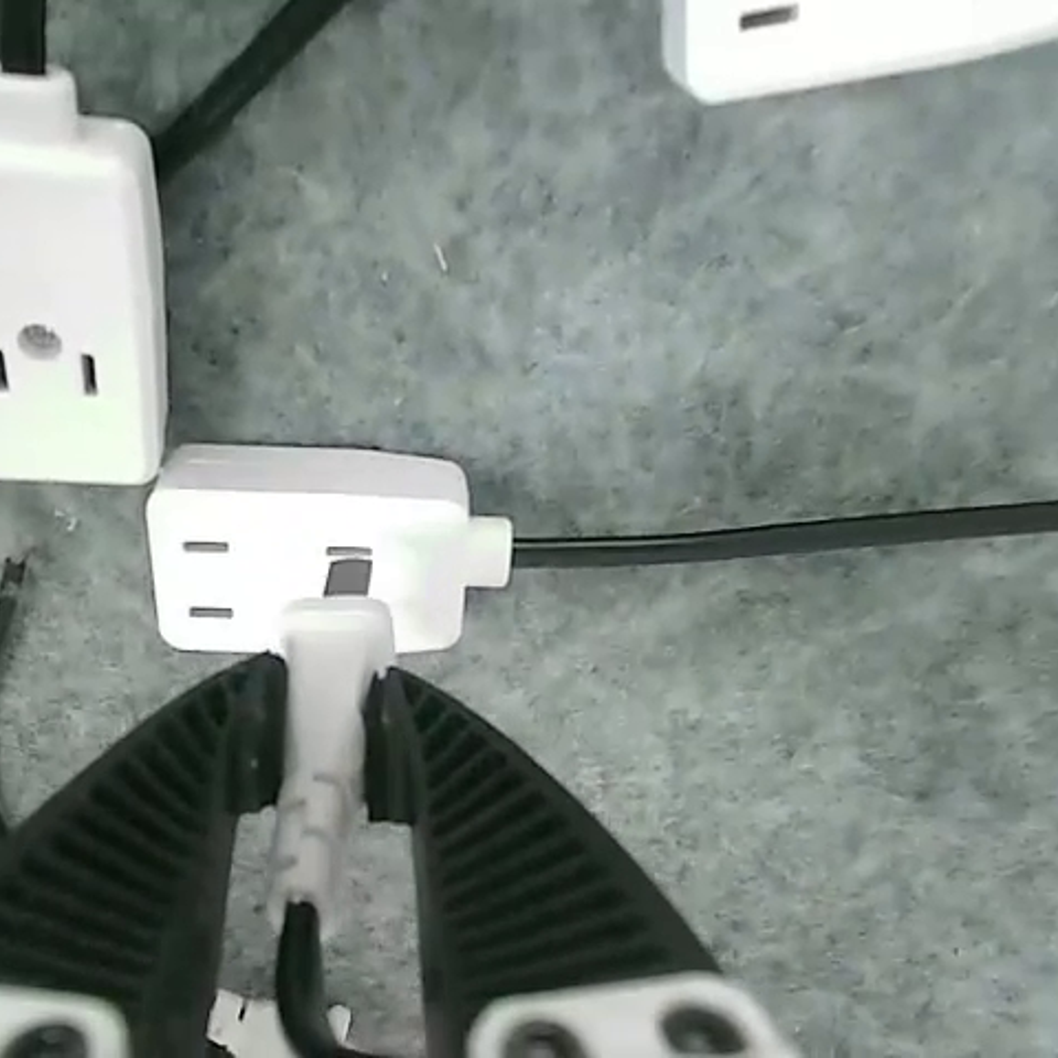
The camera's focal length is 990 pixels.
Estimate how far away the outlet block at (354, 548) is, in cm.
15.5
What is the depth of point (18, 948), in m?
0.081
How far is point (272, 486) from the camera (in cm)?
15.1
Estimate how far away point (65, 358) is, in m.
0.136
